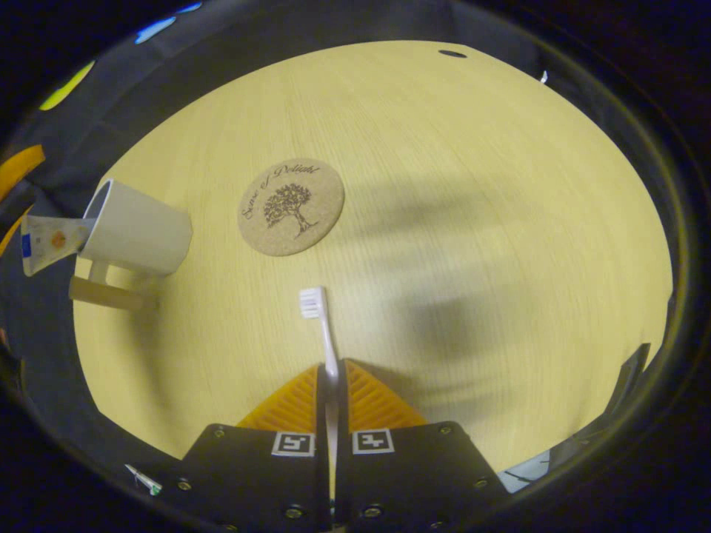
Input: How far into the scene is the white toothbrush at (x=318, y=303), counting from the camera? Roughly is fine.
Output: Roughly 152 mm.
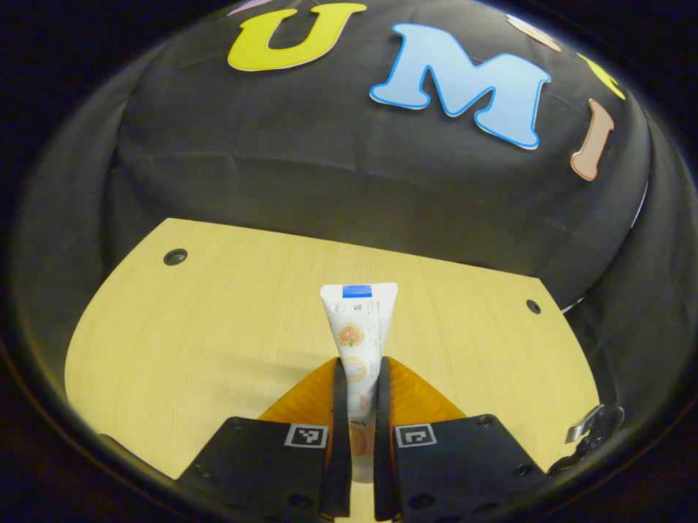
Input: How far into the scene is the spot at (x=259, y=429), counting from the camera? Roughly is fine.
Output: Roughly 62 mm.
